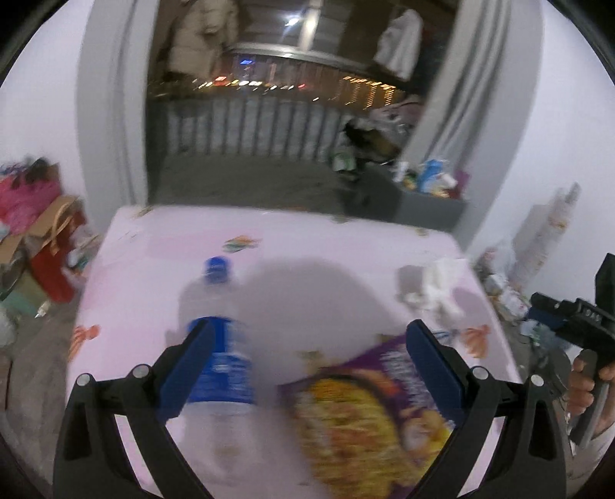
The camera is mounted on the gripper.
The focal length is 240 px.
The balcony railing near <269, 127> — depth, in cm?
About 193.4 cm.
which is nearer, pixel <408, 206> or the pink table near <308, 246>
The pink table near <308, 246>.
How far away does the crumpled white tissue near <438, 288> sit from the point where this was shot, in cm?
About 35.0 cm.
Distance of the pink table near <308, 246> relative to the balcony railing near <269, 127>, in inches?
About 77.9 in.
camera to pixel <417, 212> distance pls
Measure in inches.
About 41.1 in.
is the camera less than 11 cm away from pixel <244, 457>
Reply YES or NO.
NO.
